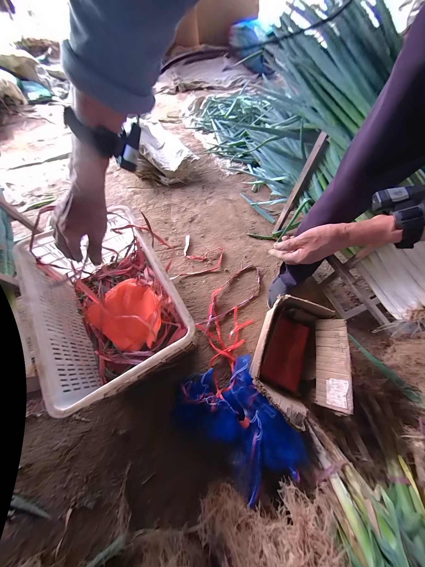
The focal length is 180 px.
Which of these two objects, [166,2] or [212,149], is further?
[212,149]

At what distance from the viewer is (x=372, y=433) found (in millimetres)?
666

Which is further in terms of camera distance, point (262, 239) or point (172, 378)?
point (262, 239)

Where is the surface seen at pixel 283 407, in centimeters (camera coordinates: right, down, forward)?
(21.0, 36.5, 54.5)

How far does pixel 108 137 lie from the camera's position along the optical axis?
0.260 m

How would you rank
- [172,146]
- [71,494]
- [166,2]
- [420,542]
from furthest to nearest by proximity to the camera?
[172,146]
[71,494]
[420,542]
[166,2]

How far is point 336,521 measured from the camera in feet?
1.531

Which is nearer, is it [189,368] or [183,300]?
[189,368]

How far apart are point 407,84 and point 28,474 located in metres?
1.322

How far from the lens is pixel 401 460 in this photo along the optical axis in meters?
0.573

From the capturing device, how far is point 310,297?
85.0cm

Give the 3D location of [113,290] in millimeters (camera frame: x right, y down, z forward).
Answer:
(-398, 29, 740)

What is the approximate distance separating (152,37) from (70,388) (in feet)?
2.172

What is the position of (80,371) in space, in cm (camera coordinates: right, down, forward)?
(-39.3, 26.2, 55.0)

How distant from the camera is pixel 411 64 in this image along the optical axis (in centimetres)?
27.1

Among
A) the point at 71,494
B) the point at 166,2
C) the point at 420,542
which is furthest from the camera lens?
the point at 71,494

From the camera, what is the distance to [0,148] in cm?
137.8

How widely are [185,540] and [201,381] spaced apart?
426 mm

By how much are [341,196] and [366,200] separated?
7.9 cm

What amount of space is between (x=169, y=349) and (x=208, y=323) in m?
0.360

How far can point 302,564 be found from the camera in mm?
373

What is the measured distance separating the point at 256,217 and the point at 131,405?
1.101 meters

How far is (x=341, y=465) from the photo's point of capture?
53.2 centimetres
